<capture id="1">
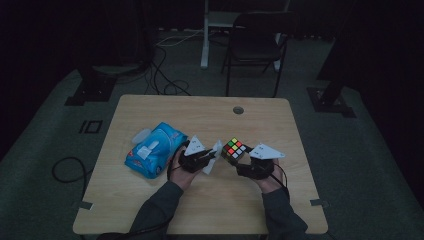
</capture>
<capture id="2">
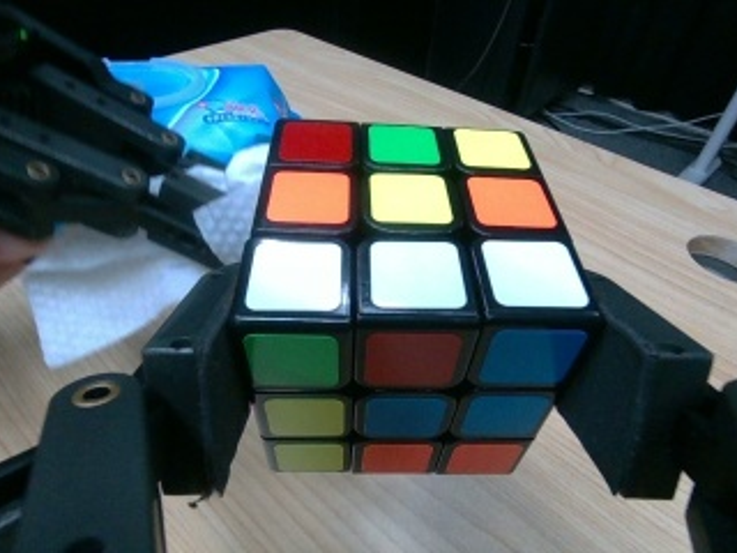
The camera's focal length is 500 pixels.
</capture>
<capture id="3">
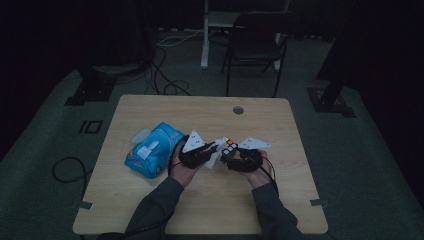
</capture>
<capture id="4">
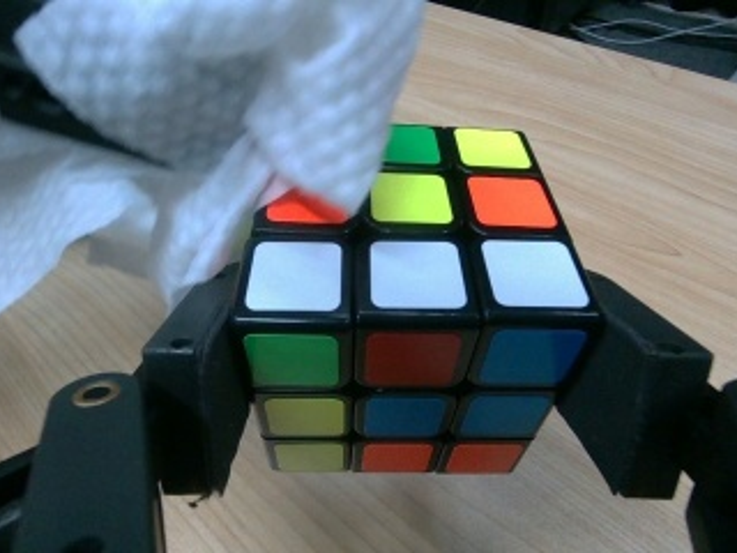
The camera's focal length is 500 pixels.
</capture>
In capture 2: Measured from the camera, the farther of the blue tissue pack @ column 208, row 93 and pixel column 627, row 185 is pixel column 627, row 185.
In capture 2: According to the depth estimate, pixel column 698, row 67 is 69.7 inches from the camera.
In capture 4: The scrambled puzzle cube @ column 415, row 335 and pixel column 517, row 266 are 0.8 inches apart.
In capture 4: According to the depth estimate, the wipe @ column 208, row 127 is 3.0 inches from the camera.
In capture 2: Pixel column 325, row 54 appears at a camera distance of 22.7 inches.
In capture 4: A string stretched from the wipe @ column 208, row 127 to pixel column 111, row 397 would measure 1.6 inches.
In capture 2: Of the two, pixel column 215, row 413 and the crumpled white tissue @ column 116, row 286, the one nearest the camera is pixel column 215, row 413.
